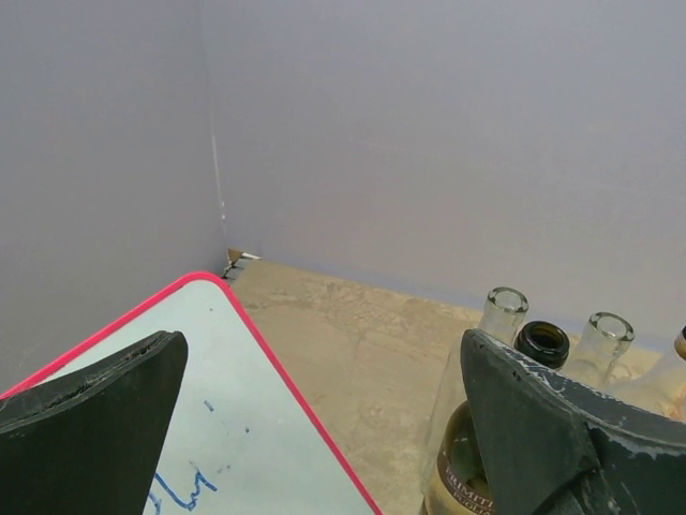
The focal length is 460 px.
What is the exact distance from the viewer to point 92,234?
50.1 centimetres

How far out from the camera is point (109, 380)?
10.1 cm

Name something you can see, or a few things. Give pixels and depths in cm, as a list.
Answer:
- red-edged whiteboard (238, 429): 33.3 cm

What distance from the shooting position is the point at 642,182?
20.98 inches

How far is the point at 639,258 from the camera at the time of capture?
1.913 ft

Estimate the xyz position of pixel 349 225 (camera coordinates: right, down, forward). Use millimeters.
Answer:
(10, -48, 698)

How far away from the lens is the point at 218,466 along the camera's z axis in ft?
1.045

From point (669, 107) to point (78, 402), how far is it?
590 mm

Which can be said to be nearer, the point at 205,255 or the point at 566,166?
the point at 566,166

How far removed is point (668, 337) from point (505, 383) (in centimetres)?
67.6

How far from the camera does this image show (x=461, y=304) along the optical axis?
712 millimetres

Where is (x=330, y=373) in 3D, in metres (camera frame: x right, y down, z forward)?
(-0.016, 0.150, 0.595)

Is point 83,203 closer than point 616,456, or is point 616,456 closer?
point 616,456

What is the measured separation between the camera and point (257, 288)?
72.5 centimetres

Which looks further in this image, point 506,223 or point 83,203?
point 506,223

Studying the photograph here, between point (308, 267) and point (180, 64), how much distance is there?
355 mm

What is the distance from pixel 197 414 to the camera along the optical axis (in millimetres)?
317

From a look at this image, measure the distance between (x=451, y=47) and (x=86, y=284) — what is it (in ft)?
1.596
